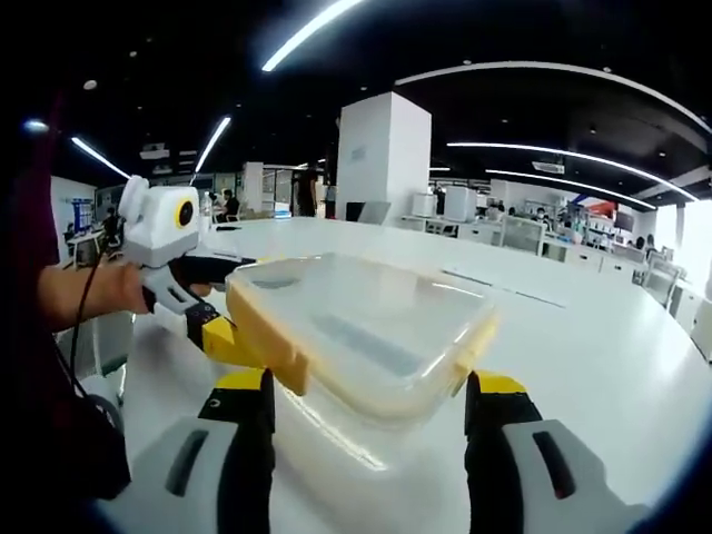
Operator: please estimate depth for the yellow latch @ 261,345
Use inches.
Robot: Somewhere near 4.6 in.
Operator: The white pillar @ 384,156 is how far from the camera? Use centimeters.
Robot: Maybe 291.4 cm.
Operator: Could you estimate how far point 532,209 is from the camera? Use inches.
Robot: 195.7 in, roughly.
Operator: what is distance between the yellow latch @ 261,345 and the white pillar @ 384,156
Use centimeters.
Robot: Roughly 323.1 cm in a straight line.
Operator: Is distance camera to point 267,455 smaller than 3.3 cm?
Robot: No.
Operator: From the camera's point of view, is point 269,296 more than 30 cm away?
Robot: No.
